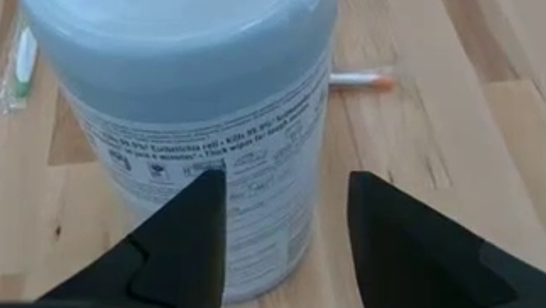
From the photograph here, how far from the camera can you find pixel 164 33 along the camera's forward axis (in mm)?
145

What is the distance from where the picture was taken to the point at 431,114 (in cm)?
38.8

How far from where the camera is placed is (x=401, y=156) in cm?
37.2

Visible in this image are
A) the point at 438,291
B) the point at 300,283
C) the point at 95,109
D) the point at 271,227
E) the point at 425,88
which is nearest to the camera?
the point at 438,291

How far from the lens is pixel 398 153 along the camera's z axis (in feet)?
1.225

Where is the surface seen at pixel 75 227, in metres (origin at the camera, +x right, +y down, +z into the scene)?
(-0.125, 0.046, 0.345)

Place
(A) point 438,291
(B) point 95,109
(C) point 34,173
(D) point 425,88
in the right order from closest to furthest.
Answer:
(A) point 438,291, (B) point 95,109, (C) point 34,173, (D) point 425,88

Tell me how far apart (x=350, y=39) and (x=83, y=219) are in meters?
0.235

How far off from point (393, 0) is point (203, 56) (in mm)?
335

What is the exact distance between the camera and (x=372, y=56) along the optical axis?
0.416 metres

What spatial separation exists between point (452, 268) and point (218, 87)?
101 millimetres

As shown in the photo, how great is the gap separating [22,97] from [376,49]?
0.270 m

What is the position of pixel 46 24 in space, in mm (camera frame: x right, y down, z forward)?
(-66, -37, 152)

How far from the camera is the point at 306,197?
26.1 centimetres

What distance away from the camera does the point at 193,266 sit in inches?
2.77

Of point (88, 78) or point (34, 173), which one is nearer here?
point (88, 78)

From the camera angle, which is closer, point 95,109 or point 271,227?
point 95,109

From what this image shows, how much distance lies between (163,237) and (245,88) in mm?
91

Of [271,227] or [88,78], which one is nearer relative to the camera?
[88,78]

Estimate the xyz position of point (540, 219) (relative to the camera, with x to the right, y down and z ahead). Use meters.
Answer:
(0.161, 0.039, 0.349)

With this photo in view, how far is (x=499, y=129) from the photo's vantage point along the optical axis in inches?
15.07

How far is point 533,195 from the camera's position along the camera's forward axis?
1.173 feet

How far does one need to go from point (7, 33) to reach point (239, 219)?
317mm
